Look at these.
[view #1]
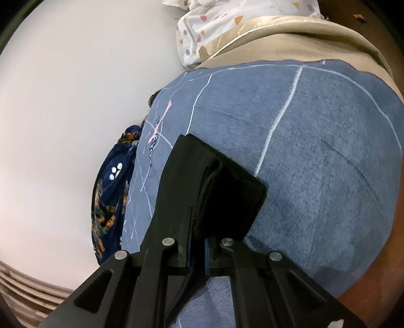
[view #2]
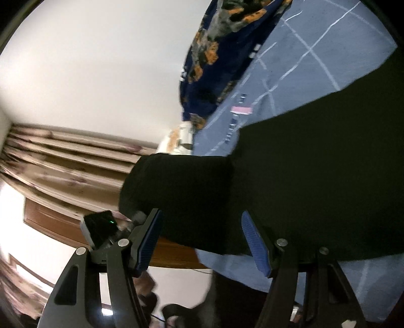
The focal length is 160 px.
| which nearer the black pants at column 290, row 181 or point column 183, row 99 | the black pants at column 290, row 181 |
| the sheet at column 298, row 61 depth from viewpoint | 17.0cm |
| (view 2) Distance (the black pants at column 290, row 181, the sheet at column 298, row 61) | 20.1cm |
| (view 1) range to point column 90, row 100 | 47.6cm |
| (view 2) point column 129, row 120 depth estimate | 94.6cm |
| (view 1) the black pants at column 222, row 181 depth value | 10.0cm |
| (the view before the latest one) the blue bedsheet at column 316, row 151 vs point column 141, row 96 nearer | the blue bedsheet at column 316, row 151 |
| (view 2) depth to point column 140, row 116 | 90.6cm |
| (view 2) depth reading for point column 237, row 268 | 23.4cm |
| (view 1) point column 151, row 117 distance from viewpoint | 45.2cm |
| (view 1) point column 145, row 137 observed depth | 43.5cm |
